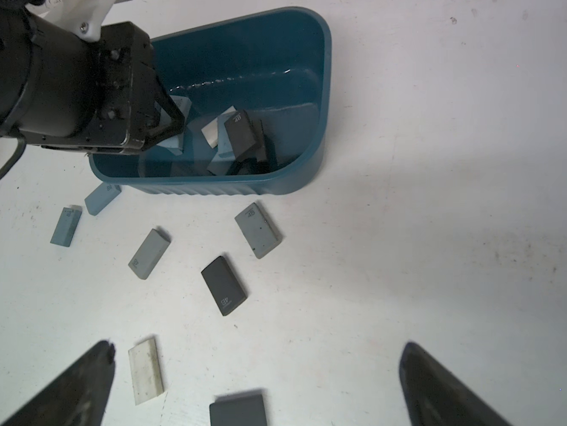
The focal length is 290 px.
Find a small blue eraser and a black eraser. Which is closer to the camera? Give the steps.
Small blue eraser: pixel (71, 215), depth ≈ 36.2 cm
Black eraser: pixel (227, 291), depth ≈ 25.9 cm
Depths: 25.9 < 36.2
Answer: black eraser
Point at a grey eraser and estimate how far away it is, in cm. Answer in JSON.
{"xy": [153, 247], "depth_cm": 30.4}
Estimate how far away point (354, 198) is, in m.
0.256
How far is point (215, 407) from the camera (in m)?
0.233
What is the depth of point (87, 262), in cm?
34.0
